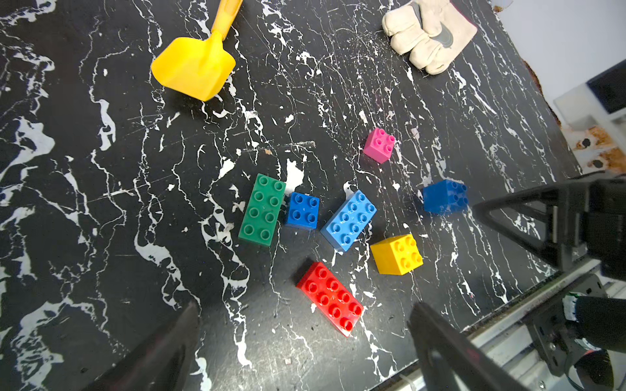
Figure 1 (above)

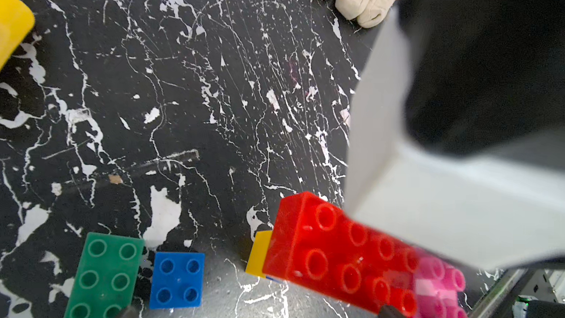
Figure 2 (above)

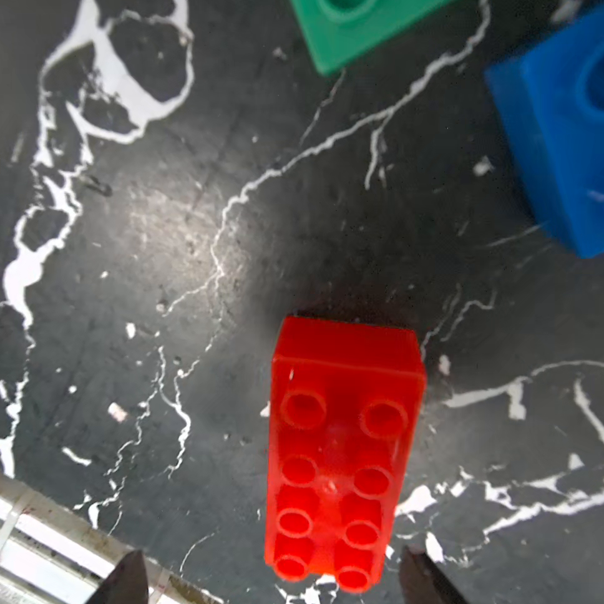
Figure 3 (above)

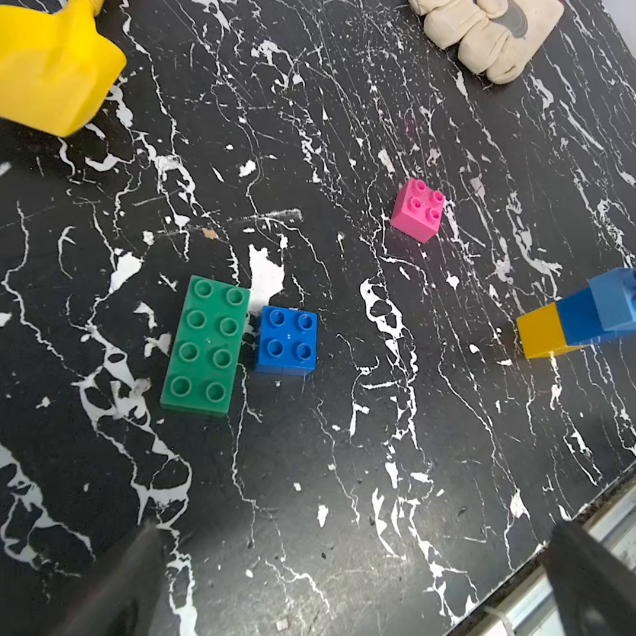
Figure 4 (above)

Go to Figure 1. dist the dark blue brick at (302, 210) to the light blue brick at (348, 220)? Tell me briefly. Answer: Estimated: 52 mm.
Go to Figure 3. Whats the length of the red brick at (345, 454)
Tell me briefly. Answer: That's around 61 mm.
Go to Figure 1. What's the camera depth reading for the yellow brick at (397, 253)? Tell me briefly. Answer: Roughly 228 mm.
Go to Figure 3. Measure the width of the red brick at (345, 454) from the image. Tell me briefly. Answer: roughly 30 mm
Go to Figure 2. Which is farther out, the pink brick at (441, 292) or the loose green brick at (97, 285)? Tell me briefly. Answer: The loose green brick is deeper.
